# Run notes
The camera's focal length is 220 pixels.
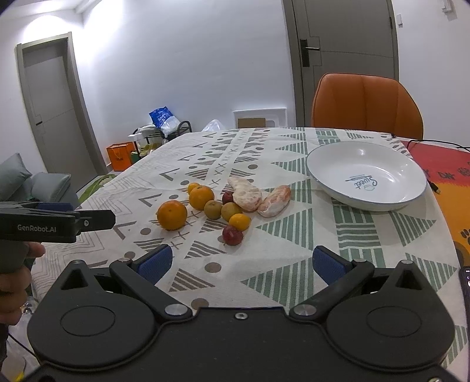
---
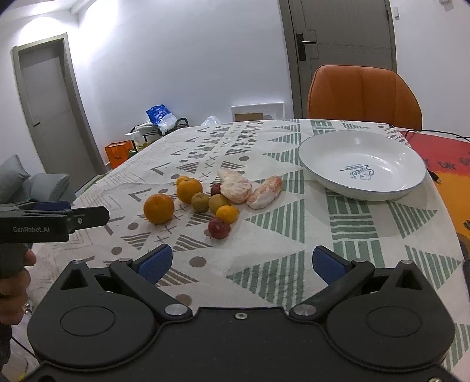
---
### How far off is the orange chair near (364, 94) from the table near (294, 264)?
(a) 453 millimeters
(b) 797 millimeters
(b)

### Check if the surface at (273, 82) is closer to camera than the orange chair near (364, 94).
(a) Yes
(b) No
(b)

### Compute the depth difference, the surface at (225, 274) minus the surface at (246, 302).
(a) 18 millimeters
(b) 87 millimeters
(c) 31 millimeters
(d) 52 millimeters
(c)

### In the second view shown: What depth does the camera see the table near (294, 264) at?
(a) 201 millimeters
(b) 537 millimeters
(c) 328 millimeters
(a)

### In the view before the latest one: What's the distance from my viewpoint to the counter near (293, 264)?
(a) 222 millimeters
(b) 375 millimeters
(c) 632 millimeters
(a)

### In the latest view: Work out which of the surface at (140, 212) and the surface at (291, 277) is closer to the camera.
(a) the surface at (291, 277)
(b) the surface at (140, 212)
(a)

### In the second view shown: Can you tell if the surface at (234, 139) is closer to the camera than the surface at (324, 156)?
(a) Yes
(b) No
(b)

